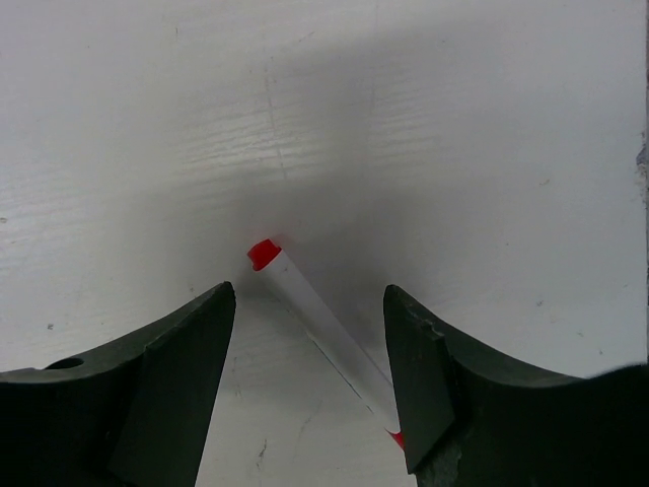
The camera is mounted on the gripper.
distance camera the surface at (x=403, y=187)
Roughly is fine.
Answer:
approx. 14cm
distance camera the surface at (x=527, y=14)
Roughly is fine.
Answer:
approx. 13cm
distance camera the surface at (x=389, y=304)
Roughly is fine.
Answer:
approx. 14cm
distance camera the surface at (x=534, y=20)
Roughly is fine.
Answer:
approx. 13cm
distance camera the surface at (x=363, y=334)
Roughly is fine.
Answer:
approx. 16cm
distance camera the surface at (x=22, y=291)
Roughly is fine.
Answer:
approx. 15cm
